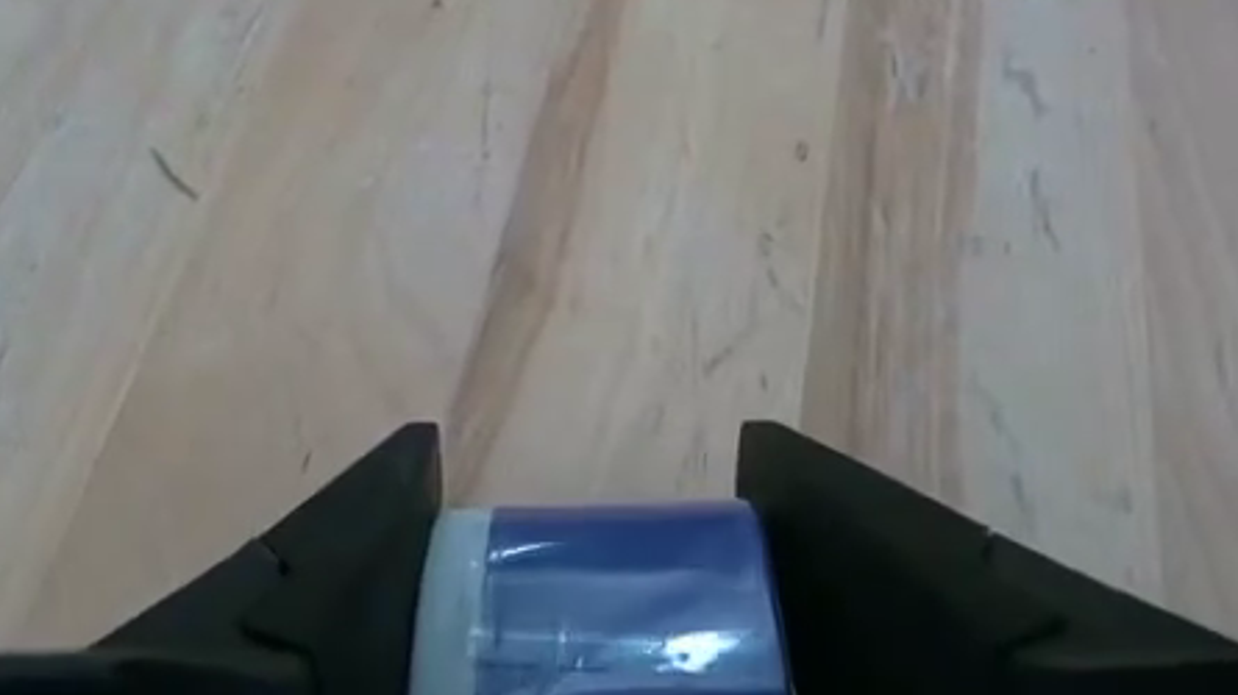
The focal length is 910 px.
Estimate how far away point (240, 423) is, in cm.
12.7
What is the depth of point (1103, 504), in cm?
11.7
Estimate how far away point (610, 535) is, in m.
0.09
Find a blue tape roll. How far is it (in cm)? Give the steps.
Location: (610, 638)
Edges: (415, 643), (783, 643)
Size in the image = 783 - 415 = 368 px
True size ≈ 3.3 cm
Depth = focal length × true size / size in the image = 910 × 3.3 / 368 = 8.2 cm
